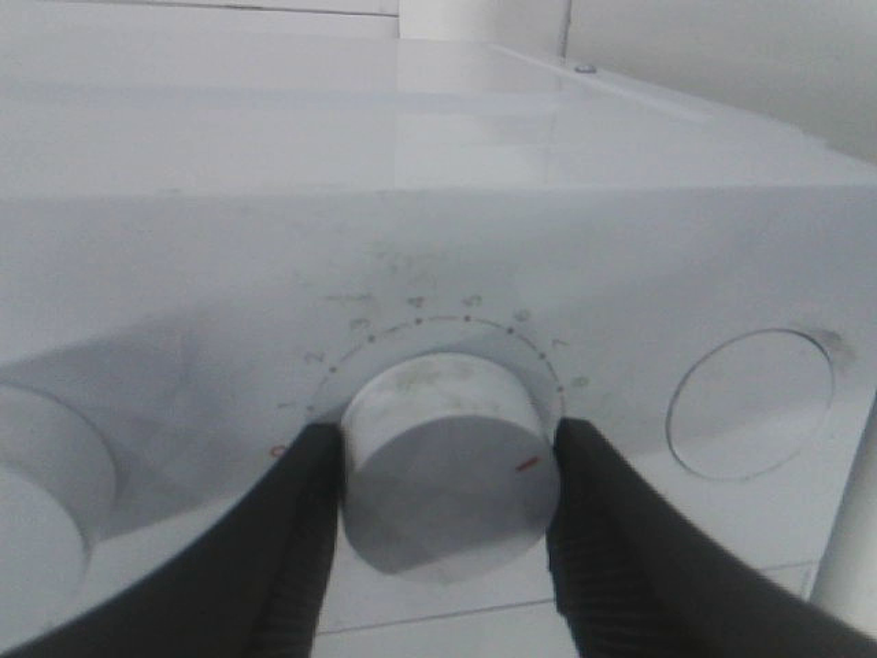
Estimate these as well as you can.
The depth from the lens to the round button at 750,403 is 13.5 centimeters.
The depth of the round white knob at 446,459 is 10.5 centimeters.
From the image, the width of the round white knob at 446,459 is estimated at 3.2 centimeters.
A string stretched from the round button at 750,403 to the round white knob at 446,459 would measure 6.7 centimeters.
